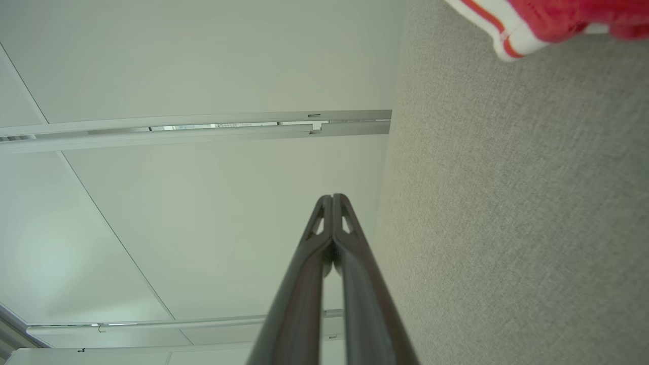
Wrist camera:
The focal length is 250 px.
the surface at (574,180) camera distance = 11.5 centimeters.
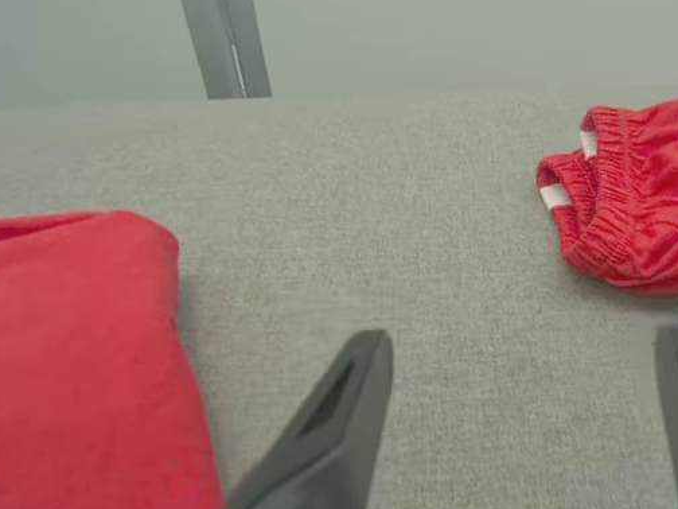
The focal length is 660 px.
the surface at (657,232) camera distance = 24.1 centimeters.
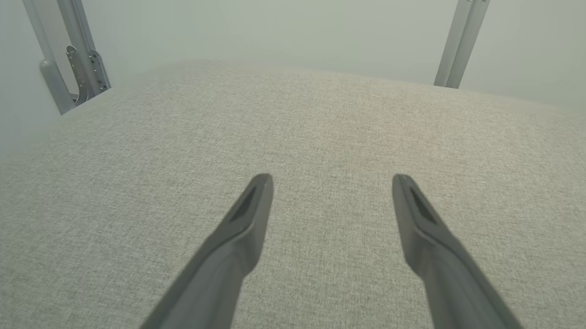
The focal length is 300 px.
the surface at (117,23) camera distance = 79.7 centimeters.
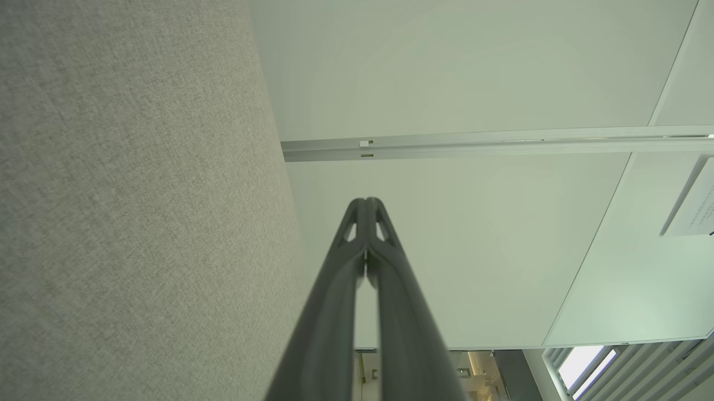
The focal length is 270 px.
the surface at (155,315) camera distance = 17.2 centimeters.
